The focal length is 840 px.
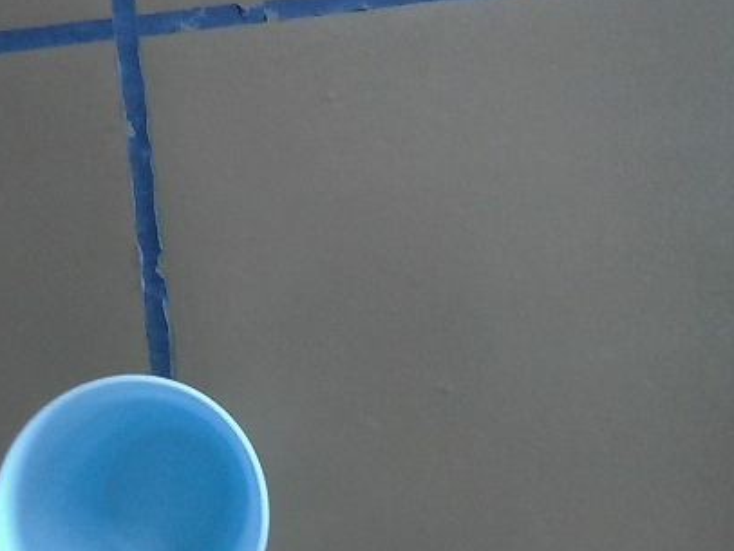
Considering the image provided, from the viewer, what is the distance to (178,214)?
32.8 cm

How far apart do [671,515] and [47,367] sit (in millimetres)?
245

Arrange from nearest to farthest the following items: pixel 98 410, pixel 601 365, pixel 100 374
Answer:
pixel 98 410 < pixel 100 374 < pixel 601 365

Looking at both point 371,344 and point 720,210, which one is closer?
point 371,344

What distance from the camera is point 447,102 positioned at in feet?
1.144

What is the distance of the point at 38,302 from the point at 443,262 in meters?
0.160

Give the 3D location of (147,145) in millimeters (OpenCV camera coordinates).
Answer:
(-89, -53, 333)

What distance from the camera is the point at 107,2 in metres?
0.341

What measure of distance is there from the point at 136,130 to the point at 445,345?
151 millimetres

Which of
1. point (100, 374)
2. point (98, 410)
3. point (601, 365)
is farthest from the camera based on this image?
point (601, 365)

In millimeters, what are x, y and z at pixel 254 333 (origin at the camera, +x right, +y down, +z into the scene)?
(-44, 23, 324)

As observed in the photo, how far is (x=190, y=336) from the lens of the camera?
1.052ft

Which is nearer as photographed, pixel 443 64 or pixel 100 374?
pixel 100 374

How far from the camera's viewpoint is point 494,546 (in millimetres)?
319

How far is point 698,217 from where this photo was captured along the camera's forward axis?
351mm

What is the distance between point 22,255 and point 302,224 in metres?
0.111

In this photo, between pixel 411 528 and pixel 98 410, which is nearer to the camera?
pixel 98 410

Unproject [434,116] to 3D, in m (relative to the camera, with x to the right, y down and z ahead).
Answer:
(0.028, -0.065, 0.347)

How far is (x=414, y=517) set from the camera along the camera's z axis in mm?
318

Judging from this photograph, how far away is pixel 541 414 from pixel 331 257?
4.01 inches

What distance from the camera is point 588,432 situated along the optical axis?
331 millimetres

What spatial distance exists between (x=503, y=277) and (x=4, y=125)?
0.687ft

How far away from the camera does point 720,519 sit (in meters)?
0.330
